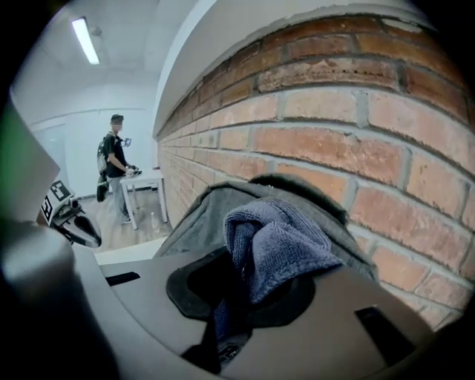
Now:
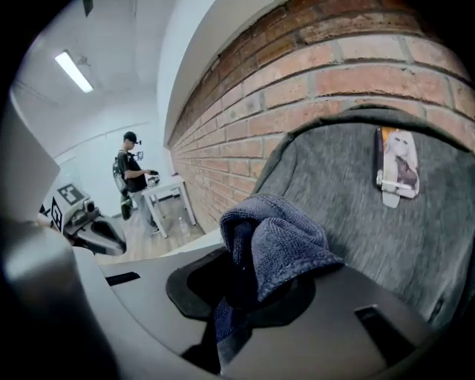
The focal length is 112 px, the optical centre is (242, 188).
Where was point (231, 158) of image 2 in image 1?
[195, 177]
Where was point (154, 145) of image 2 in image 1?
[143, 133]
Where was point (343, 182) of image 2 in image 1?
[216, 239]
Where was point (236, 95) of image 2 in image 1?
[205, 124]
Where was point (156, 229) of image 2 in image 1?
[128, 219]
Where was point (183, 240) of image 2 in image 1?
[152, 235]
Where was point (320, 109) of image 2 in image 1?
[251, 164]
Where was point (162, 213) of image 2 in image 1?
[137, 203]
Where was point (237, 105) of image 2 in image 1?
[204, 134]
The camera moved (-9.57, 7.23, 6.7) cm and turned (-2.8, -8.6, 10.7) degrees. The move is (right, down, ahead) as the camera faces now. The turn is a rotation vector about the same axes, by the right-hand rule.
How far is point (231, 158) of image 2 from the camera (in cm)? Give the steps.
Same point in image 1: (195, 177)
Lens distortion: small
With the camera's turn undone = (195, 177) rotated by (2.8, 8.6, -10.7) degrees = (212, 179)
Shift in y = 179 - 158 = 21 px
Pixels from centre = 179 - 188 = -9 px
Depth = (focal length * move down - pixels from centre * move ahead) / shift = (112 * 7.23 - (-9) * 6.7) / 21 = (809.76 - (-60.3)) / 21 = 870.06 / 21 = 41.4 cm
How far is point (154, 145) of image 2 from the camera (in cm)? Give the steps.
Same point in image 1: (143, 133)
Lens distortion: too large to triangulate
Depth by eye ~ 237.9 cm
